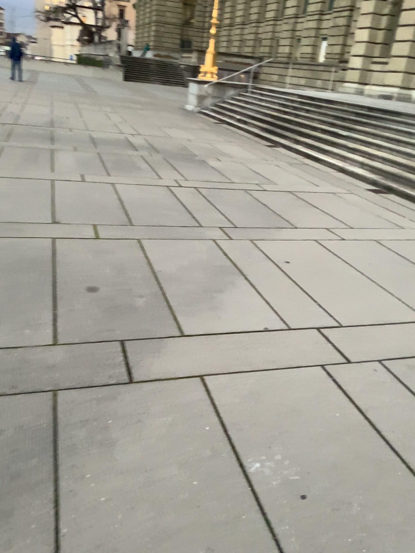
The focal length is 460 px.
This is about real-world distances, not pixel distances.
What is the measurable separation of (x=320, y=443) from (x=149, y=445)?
78cm

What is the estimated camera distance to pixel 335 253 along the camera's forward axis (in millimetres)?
4512

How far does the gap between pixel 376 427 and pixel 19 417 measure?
166 cm

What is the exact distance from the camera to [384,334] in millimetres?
3113

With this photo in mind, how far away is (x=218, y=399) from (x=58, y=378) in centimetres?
81

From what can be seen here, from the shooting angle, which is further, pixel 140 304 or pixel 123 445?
pixel 140 304

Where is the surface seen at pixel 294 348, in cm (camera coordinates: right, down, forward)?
(54, 48, 283)

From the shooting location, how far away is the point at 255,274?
3807 mm

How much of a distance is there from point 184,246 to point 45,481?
2.70 metres

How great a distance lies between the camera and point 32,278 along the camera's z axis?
325cm

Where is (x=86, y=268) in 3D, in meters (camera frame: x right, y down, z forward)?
(-0.93, -0.02, 3.53)

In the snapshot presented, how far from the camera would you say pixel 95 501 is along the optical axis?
5.50ft

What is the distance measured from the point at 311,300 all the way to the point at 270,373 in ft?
3.56

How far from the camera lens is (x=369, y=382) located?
2.57 metres

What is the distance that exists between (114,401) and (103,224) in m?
2.57

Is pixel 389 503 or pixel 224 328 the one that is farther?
pixel 224 328

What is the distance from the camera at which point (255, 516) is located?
5.60ft

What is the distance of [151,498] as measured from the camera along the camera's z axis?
1.71m

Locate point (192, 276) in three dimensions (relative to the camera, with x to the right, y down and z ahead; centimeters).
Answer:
(-11, 5, 361)

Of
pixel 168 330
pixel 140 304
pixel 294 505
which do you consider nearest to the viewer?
pixel 294 505

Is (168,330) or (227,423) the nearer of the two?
(227,423)

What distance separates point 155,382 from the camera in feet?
7.73

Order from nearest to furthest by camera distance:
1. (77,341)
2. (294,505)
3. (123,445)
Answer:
(294,505), (123,445), (77,341)
